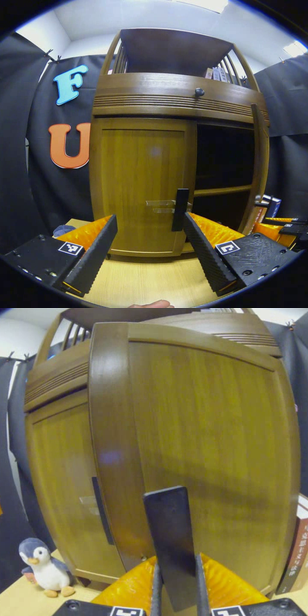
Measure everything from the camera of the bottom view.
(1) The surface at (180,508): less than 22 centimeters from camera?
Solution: Yep
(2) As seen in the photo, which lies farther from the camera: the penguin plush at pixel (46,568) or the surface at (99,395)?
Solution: The penguin plush at pixel (46,568)
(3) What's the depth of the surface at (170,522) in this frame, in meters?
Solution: 0.122 meters
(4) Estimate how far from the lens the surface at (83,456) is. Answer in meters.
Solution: 0.342 meters
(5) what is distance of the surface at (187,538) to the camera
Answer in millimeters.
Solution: 124 millimeters
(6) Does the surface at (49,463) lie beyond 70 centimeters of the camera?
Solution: Nope
